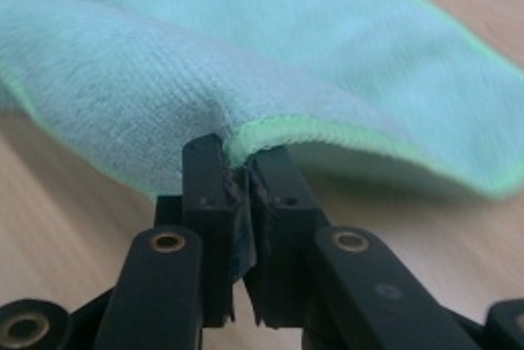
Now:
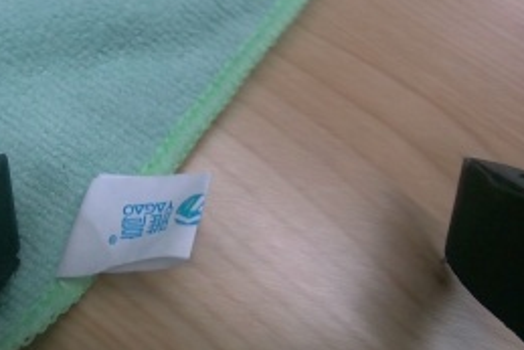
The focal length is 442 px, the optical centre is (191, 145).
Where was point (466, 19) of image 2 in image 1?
[457, 277]
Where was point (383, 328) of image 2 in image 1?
out of view
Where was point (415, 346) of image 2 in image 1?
out of view
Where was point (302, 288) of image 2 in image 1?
out of view
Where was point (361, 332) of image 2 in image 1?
out of view
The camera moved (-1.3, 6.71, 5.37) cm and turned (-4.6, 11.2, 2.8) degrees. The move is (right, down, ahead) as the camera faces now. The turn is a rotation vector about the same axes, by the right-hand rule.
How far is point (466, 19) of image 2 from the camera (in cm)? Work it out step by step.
Match in image 1: (457, 277)
Lens distortion: small
With the camera's turn undone = (457, 277) rotated by (4.6, -11.2, -2.8) degrees = (351, 220)
Parallax in y = 220 - 19 = 201 px
Pixels from centre = 220 - 145 = 75 px
Depth = (focal length * move down - pixels from centre * move ahead) / parallax = (442 * 6.71 - 75 * 5.37) / 201 = (2965.82 - 402.75) / 201 = 2563.07 / 201 = 12.8 cm
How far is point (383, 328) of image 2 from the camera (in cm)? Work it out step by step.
Match in image 1: out of view, so can't triangulate
Estimated depth ≈ 9.3 cm
